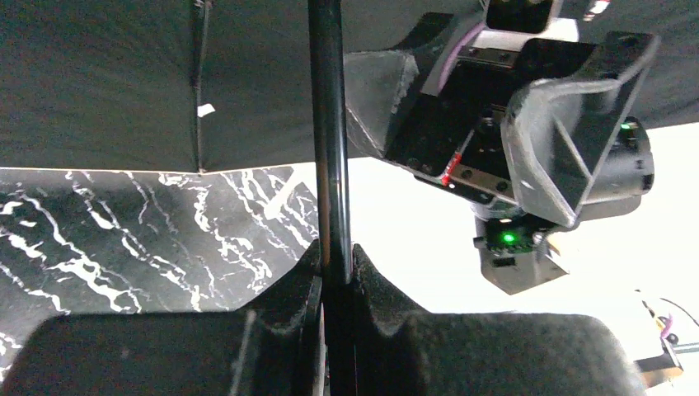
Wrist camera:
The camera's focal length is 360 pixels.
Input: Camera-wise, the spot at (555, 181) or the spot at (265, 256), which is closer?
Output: I'd say the spot at (555, 181).
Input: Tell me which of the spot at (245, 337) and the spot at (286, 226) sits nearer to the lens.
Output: The spot at (245, 337).
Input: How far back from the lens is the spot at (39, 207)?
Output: 35.4 cm.
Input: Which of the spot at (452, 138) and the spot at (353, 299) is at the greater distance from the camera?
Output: the spot at (452, 138)
